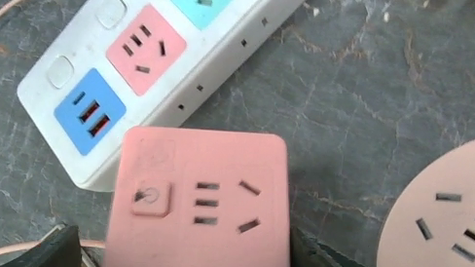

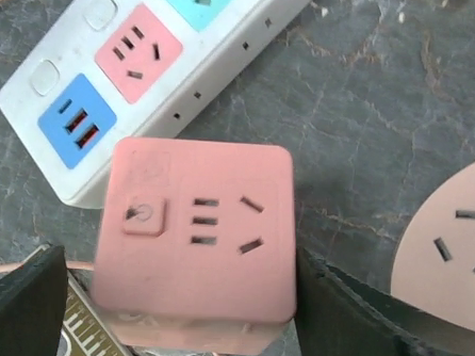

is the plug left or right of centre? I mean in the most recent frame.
left

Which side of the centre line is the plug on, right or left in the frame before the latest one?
left

